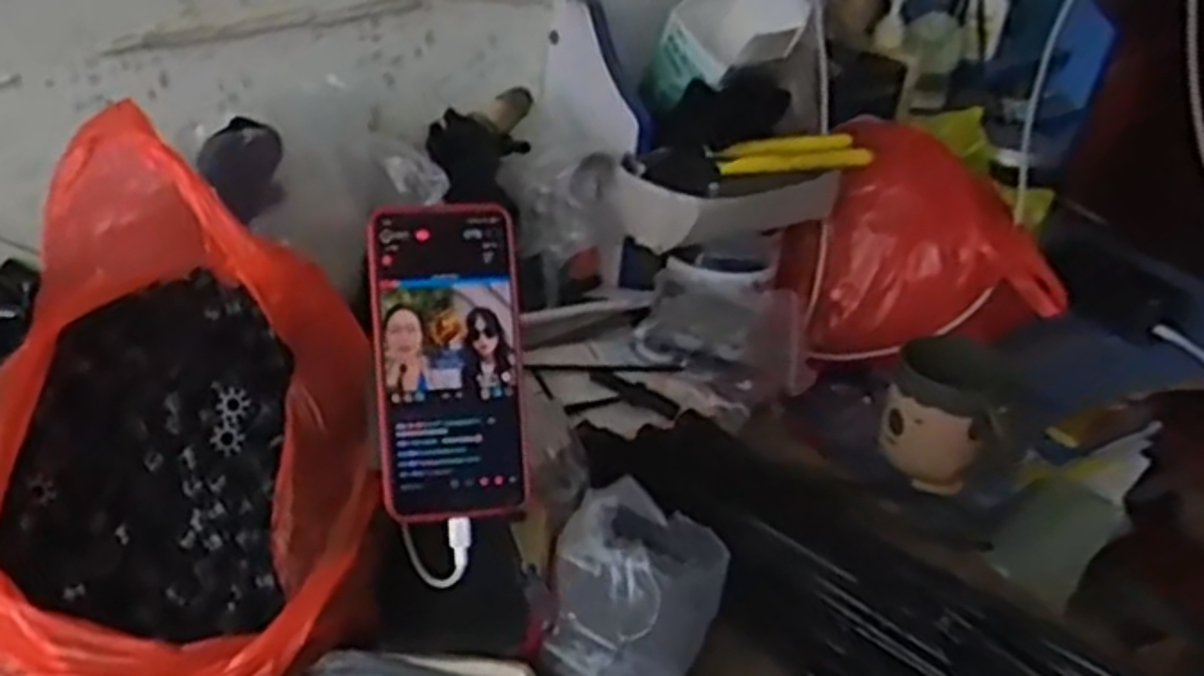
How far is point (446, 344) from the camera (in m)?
0.569
